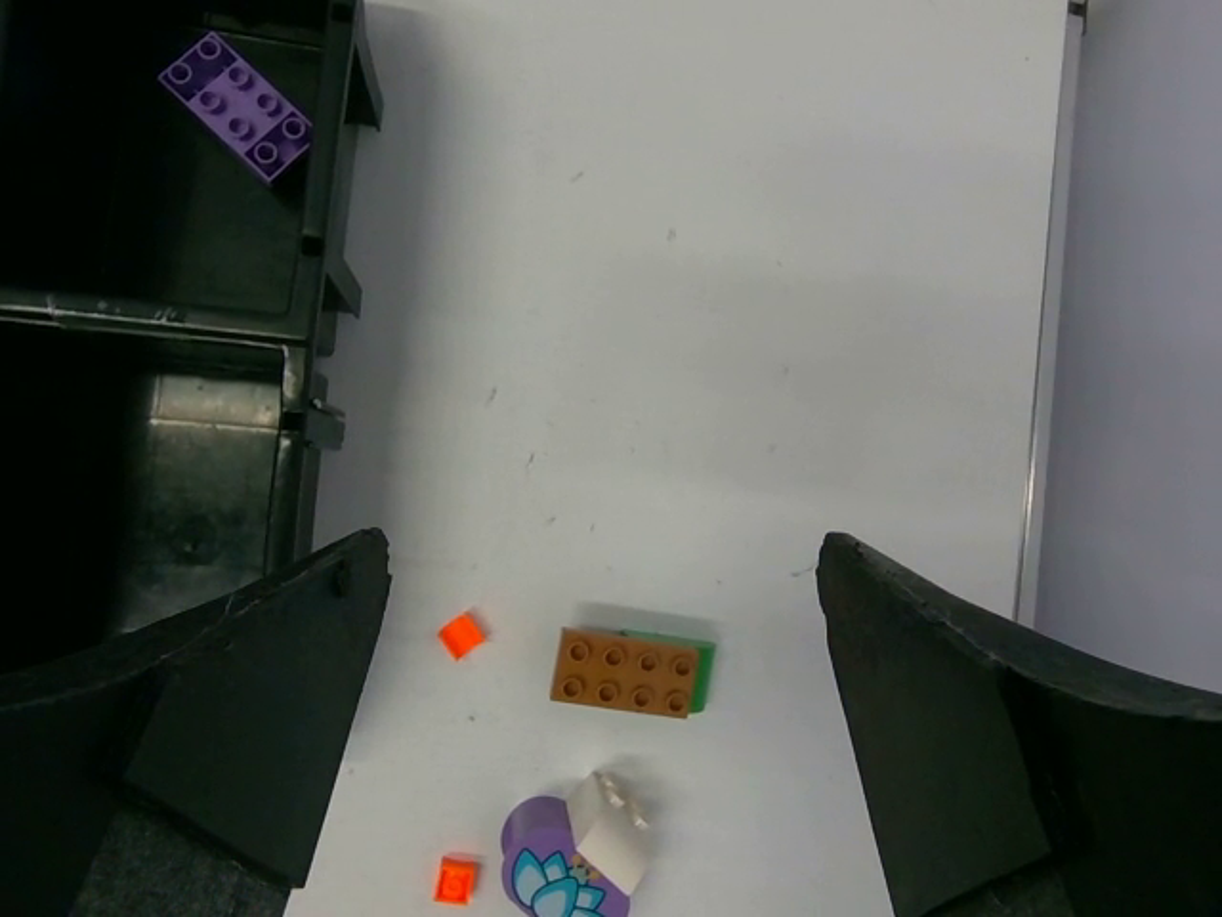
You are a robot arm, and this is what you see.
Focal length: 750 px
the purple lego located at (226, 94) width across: 3 cm
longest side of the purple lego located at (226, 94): 6 cm
